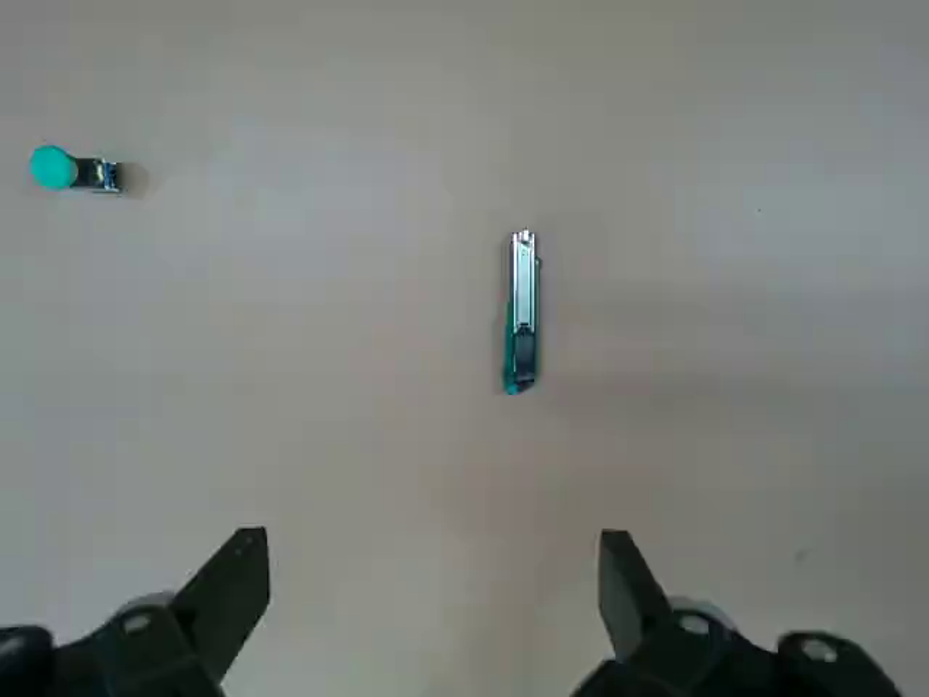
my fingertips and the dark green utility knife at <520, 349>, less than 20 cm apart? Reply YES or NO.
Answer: NO
